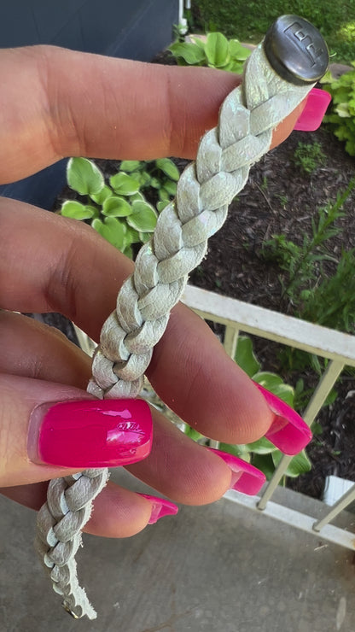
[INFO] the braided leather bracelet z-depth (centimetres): 15.5
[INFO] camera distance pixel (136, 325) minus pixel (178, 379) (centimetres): -4.1
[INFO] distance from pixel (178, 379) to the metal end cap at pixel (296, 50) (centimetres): 9.5
